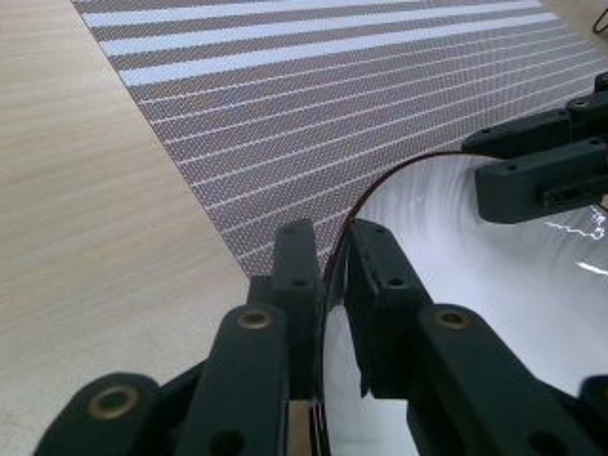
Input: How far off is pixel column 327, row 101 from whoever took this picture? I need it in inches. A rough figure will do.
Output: 9 in
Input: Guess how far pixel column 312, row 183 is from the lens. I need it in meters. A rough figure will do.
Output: 0.20 m
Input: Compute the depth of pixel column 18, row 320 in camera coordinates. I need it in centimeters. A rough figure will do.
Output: 13 cm
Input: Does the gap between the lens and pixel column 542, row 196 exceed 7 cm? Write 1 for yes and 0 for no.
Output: 1
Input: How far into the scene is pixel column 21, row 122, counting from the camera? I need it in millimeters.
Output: 163 mm
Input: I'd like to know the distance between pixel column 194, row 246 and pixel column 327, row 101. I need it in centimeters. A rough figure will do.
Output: 12 cm
